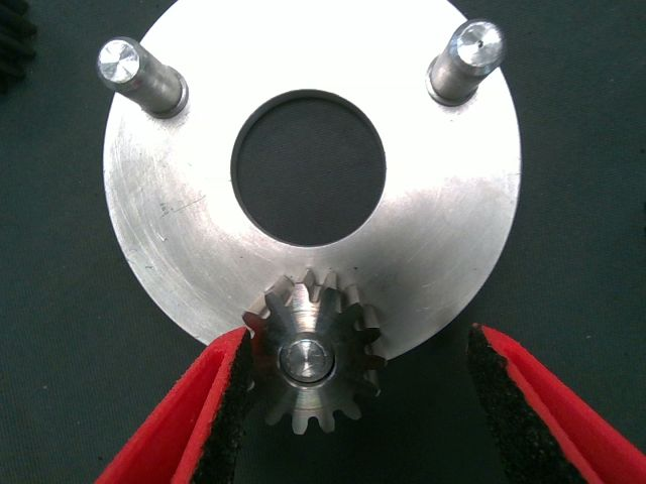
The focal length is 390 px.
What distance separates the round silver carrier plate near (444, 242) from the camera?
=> roughly 0.13 meters
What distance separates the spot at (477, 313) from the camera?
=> roughly 0.13 meters
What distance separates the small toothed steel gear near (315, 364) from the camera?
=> roughly 0.10 meters
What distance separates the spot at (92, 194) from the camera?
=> roughly 0.13 meters
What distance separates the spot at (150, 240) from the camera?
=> roughly 0.13 meters
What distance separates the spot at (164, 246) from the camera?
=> roughly 0.13 meters
